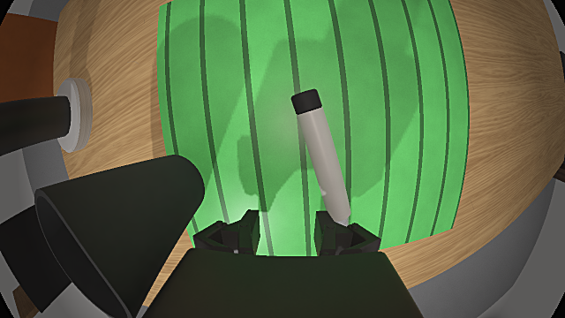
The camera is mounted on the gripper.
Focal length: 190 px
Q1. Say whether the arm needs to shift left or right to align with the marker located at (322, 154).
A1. right

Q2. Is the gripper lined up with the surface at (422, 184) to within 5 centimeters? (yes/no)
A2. No.

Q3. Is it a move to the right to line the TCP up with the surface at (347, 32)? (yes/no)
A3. Yes.

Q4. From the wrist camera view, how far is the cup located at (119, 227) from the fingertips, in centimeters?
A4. 10.6

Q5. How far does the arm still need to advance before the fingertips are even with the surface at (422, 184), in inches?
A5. 0.6

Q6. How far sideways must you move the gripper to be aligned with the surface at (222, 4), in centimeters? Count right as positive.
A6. -5.1

